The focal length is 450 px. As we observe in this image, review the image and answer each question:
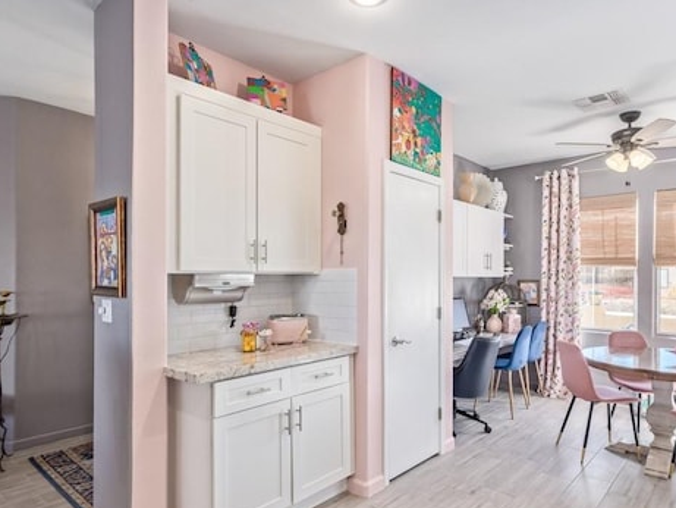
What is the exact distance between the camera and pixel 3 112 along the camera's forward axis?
375 cm

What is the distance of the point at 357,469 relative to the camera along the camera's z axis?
9.07ft

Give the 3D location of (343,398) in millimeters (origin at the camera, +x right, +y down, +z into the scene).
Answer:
(42, 892, 2724)

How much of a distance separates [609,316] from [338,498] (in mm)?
3805

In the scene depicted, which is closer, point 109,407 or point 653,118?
point 109,407

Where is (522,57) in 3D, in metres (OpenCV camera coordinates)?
(1.19, -1.24, 2.85)

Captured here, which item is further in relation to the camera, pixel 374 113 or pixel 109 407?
pixel 374 113

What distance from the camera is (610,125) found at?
3964mm

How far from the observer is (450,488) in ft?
9.07

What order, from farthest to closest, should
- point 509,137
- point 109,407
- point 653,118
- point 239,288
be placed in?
1. point 509,137
2. point 653,118
3. point 239,288
4. point 109,407

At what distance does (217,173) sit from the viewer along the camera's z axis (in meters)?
2.52

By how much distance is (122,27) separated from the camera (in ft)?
7.49

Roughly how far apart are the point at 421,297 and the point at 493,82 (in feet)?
5.35

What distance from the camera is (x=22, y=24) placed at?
266cm

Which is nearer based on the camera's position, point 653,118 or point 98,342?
point 98,342

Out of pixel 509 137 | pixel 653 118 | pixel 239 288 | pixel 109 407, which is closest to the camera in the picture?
pixel 109 407

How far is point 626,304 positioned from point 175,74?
4.82m

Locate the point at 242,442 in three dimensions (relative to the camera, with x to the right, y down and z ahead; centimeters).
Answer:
(-46, 93, 220)

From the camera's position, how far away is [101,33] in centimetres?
245

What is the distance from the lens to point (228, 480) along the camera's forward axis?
2.13 metres

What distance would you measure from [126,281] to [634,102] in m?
3.79

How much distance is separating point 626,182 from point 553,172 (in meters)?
0.76

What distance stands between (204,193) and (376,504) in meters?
2.04
